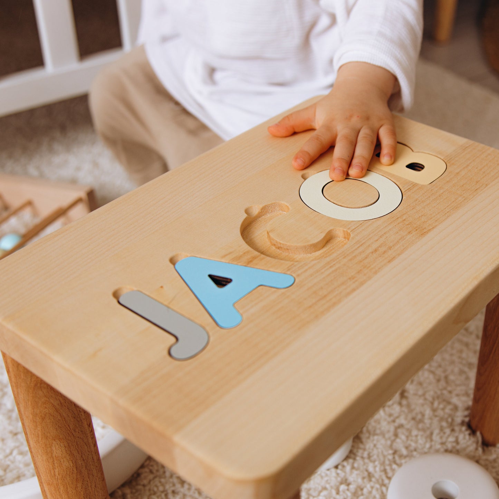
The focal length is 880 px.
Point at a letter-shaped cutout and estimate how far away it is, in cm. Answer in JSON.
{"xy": [228, 291], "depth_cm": 55.6}
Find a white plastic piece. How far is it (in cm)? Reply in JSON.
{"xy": [351, 213], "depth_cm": 61.6}
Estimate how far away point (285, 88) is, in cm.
86.7
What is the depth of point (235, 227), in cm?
60.1
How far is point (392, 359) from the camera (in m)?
0.510
